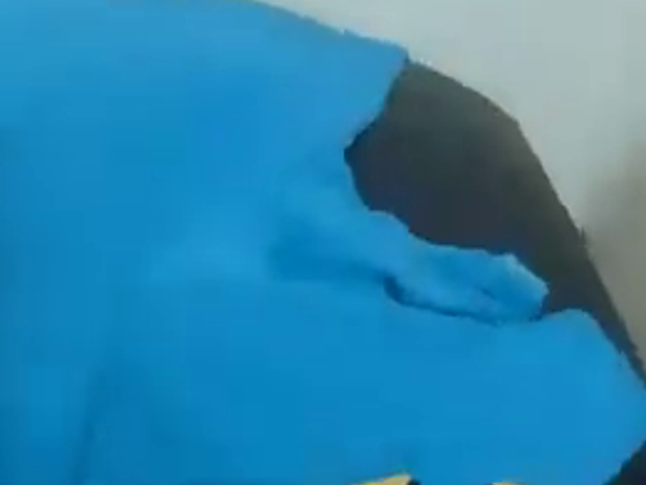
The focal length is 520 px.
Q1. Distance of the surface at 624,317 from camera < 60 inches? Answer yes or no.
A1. yes

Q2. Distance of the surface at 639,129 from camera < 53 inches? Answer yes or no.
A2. yes

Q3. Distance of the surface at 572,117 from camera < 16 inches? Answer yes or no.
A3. no

